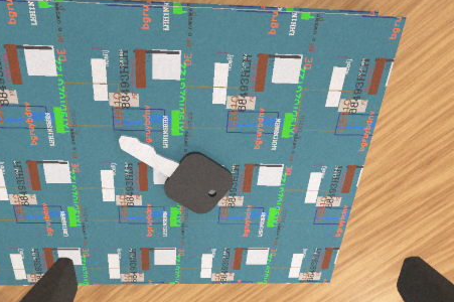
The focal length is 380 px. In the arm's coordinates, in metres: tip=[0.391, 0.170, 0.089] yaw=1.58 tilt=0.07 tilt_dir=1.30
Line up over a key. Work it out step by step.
Key: at (184, 175)
Spot straight below the gripper: (210, 148)
Gap right in the picture ≈ -0.012 m
Gap up in the picture ≈ -0.012 m
Picture right, in the arm's axes = (cos(yaw), sin(yaw)) = (cos(1.58), sin(1.58)) = (-0.009, 1.000)
Picture up, in the arm's axes = (-sin(yaw), cos(yaw)) = (-1.000, -0.009)
Move = gap right × picture right + gap up × picture up = -0.012 × (-0.009, 1.000) + (-0.012) × (-1.000, -0.009) = (0.012, -0.012) m
Goal = tip + move = (0.391, 0.170) + (0.012, -0.012) = (0.403, 0.158) m
Distance to move = √(0.012² + (-0.012)²) = 0.017 m
Lined up already (within 0.02 m)? 0.017 < 0.02, so yes
